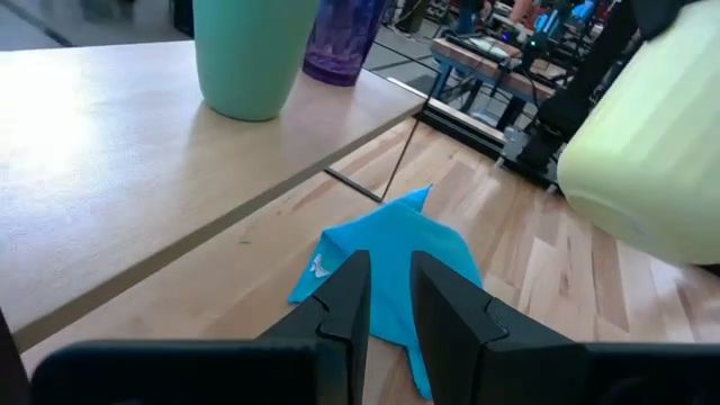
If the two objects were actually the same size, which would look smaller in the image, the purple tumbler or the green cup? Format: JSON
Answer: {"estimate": "the purple tumbler"}
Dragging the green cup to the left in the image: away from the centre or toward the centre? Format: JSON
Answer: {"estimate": "away from the centre"}
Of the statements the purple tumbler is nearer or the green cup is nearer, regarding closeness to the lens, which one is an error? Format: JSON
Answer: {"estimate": "the purple tumbler is nearer"}
